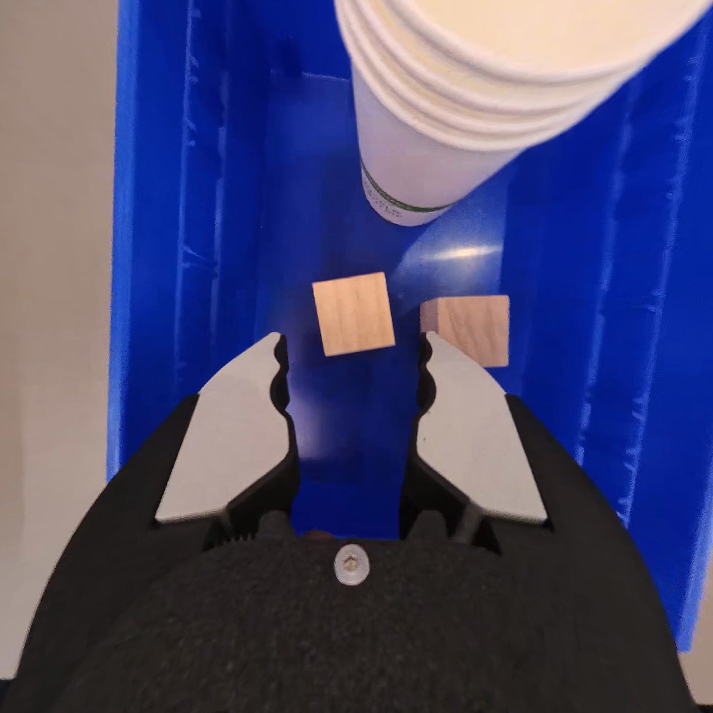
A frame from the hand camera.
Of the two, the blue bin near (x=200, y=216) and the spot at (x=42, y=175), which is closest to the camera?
blue bin near (x=200, y=216)

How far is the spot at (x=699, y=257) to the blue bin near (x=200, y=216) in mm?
202

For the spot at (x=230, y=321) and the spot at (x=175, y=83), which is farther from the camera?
spot at (x=230, y=321)

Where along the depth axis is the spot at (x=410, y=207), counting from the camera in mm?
158

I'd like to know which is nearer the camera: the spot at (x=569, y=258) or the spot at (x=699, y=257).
spot at (x=699, y=257)

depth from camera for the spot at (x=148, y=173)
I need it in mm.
101

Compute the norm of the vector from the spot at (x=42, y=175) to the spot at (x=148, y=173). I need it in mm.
160

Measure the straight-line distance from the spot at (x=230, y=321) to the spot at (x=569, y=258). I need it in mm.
197

